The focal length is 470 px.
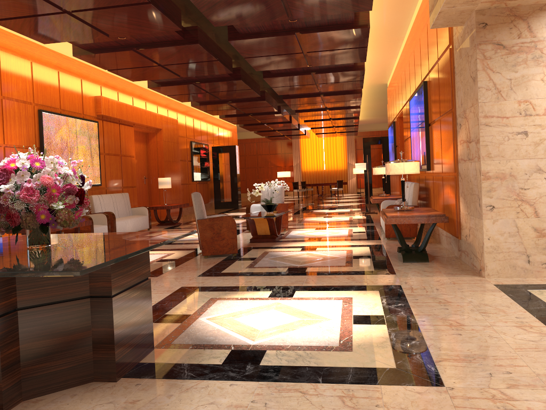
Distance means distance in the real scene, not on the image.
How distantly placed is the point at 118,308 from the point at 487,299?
304 cm

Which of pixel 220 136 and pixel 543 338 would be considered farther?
pixel 220 136

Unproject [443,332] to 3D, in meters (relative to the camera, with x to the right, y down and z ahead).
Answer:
(1.18, 1.02, 3.27)

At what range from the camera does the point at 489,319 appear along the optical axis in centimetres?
352

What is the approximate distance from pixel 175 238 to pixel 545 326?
265 centimetres

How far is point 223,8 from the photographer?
19.5 feet

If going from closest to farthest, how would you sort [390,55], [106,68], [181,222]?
[106,68] < [390,55] < [181,222]

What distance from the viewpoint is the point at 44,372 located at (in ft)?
8.43

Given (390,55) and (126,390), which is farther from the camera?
(390,55)

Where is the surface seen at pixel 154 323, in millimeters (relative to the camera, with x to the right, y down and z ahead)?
(-952, 1104, 3791)

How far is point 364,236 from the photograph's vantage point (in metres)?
8.57

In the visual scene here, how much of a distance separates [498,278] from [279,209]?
5480 millimetres

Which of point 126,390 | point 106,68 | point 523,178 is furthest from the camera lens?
point 106,68

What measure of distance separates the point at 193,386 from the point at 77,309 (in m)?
0.78

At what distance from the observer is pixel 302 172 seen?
97.6 ft

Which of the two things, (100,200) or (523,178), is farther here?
(100,200)

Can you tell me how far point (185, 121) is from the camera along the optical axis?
1642 cm

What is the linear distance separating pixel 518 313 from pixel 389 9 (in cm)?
677

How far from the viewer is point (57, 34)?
21.8 ft

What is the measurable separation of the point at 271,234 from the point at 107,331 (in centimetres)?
581

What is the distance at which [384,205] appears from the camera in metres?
9.53

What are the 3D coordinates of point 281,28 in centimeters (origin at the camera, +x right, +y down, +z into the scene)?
(13, -238, 714)

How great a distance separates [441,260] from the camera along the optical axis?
19.3ft
